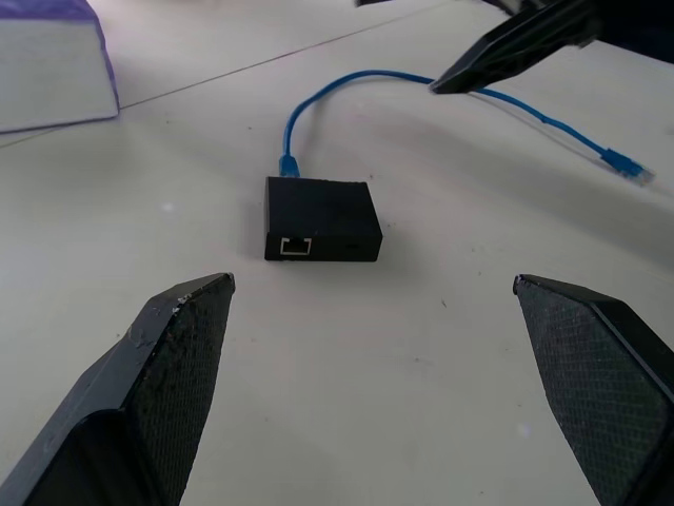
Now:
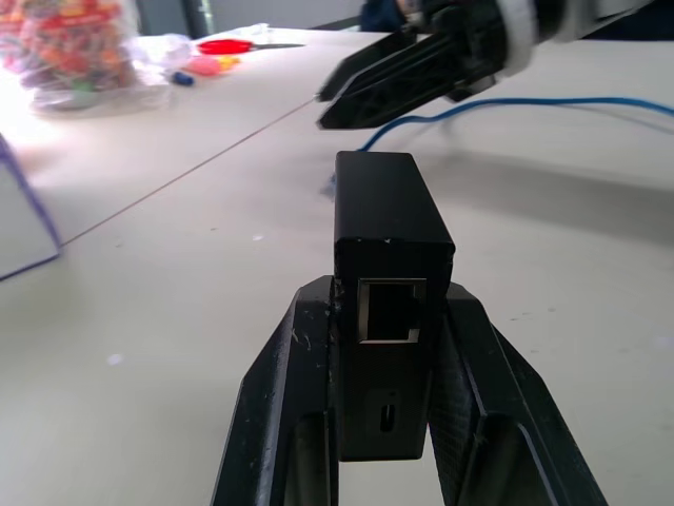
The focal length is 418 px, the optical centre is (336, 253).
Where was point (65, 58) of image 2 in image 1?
out of view
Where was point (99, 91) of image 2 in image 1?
out of view
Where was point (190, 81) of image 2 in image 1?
out of view
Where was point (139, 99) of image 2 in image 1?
out of view
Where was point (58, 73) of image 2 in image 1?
out of view
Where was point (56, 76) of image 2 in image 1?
out of view
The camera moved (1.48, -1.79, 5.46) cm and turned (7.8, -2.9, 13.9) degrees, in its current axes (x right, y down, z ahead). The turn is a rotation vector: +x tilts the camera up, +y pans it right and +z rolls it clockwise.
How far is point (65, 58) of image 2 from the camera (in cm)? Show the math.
Match in image 1: out of view, so can't triangulate
Depth ≈ 36.8 cm
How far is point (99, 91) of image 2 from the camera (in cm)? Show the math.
Match in image 1: out of view, so can't triangulate
Depth ≈ 38.4 cm
